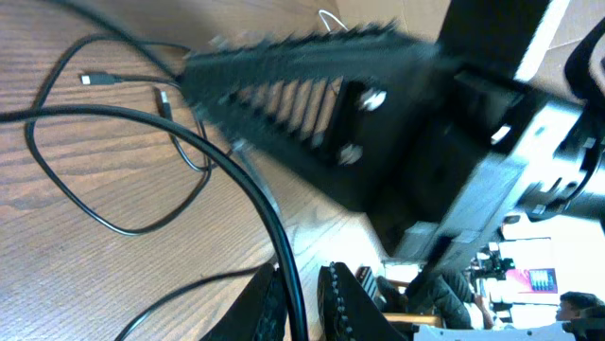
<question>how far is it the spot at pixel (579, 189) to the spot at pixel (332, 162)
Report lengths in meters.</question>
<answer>0.11 m.</answer>
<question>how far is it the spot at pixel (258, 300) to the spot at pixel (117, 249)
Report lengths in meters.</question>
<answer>0.27 m.</answer>
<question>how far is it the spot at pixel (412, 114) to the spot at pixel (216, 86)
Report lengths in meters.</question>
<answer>0.07 m.</answer>
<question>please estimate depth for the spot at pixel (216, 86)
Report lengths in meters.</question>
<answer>0.10 m.</answer>
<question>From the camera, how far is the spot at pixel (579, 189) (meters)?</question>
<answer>0.13 m.</answer>
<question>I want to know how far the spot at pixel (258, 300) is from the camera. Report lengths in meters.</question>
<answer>0.07 m.</answer>
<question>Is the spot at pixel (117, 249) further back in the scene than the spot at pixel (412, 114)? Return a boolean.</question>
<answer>True</answer>
